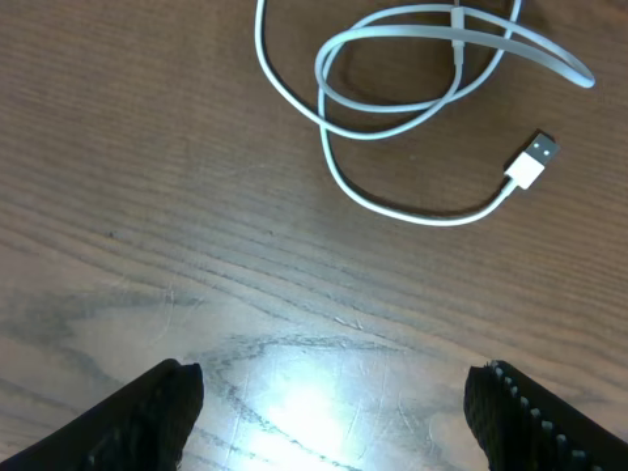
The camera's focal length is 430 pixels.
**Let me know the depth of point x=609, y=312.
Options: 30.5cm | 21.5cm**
21.5cm

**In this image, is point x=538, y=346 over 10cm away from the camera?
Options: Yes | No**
Yes

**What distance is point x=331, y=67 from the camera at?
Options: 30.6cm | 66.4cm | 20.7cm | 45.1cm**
20.7cm

